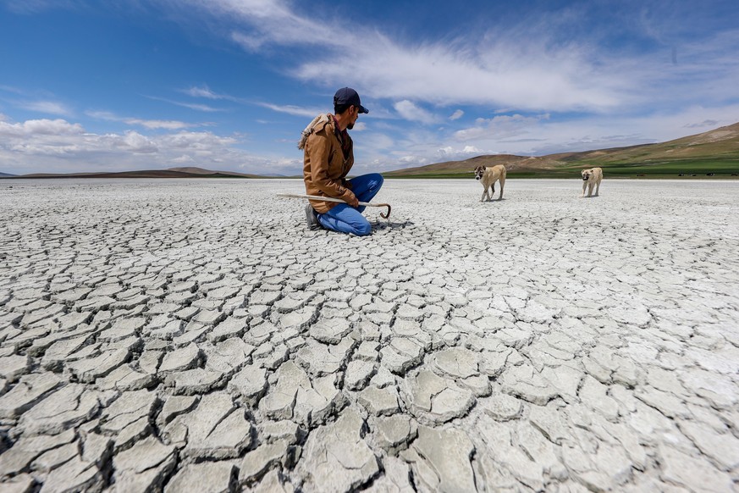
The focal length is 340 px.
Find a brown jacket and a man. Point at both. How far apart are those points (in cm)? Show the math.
Brown jacket: at (326, 163), depth: about 240.4 cm
Man: at (335, 168), depth: about 250.3 cm
Offset across the image: about 5.7 cm
Depth offset = 250.3 - 240.4 = 9.9 cm
Straight-line distance = sqrt(offset across the image^2 + depth offset^2) = sqrt(5.7^2 + 9.9^2) = 11.4 cm
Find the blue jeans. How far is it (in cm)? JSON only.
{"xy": [350, 213], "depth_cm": 252.7}
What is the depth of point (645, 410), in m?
1.050
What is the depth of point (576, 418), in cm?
103.7
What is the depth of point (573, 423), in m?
1.026
